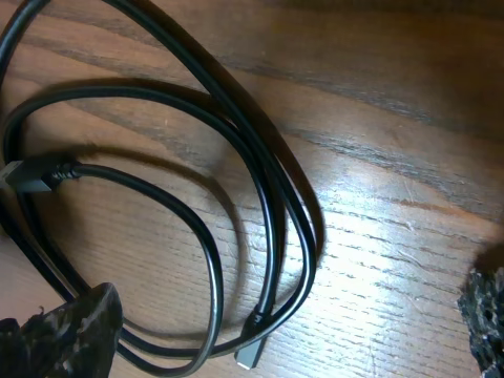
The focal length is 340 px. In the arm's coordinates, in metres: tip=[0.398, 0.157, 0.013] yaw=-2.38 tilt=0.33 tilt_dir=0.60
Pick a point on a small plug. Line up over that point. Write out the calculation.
Small plug: pixel (32, 174)
Spot straight below the gripper: (301, 272)
Gap right in the picture: about -0.101 m
Gap up in the picture: about 0.026 m
Picture right, in the arm's axes = (cos(yaw), sin(yaw)) = (cos(-2.38), sin(-2.38)) = (-0.724, -0.690)
Picture up, in the arm's axes = (-sin(yaw), cos(yaw)) = (0.690, -0.724)
Move = gap right * picture right + gap up * picture up = -0.101 * (-0.724, -0.690) + 0.026 * (0.690, -0.724) = (0.091, 0.051) m
Target = tip + move = (0.398, 0.157) + (0.091, 0.051) = (0.489, 0.208) m
Distance to move = sqrt(0.091^2 + 0.051^2) = 0.104 m
Already lined up (within 0.02 m)? 0.104 >= 0.02, so no
